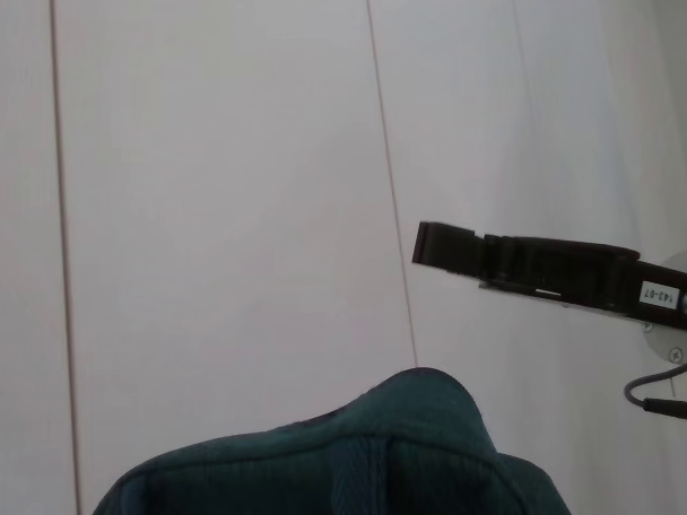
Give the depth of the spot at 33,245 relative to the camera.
44.6 centimeters.
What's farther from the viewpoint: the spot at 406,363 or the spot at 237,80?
The spot at 406,363.
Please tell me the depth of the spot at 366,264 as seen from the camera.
68.2 centimeters.
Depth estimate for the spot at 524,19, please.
105.3 centimeters.
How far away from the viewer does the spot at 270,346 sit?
57.3 centimeters.
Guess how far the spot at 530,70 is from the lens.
103.3 centimeters.
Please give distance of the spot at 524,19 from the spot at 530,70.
8.4 centimeters.
